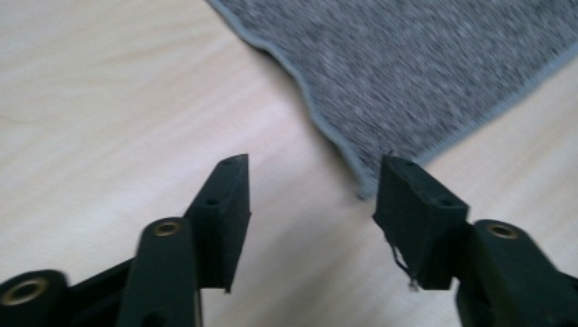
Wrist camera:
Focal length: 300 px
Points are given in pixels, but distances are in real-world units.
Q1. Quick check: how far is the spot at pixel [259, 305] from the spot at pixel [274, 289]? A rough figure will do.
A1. 8 mm

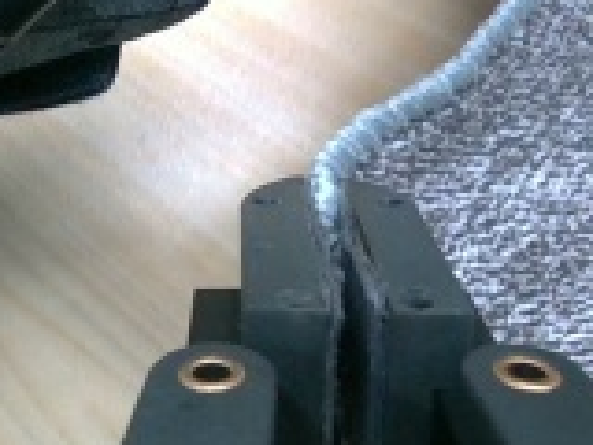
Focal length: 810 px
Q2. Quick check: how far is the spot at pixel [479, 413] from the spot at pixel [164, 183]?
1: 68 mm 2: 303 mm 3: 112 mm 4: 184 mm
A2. 3

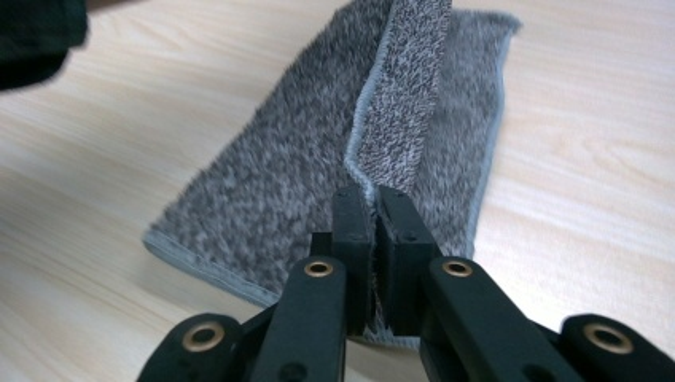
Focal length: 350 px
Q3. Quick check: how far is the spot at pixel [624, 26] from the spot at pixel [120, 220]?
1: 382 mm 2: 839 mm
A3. 1

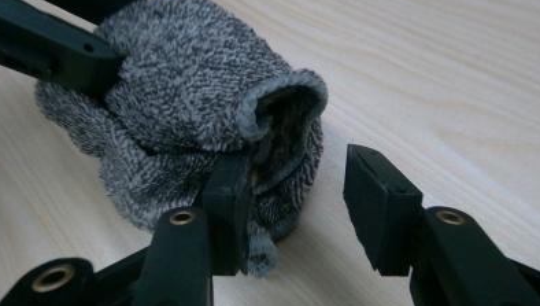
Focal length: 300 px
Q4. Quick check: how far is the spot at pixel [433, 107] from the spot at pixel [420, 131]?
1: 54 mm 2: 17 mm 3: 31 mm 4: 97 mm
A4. 2

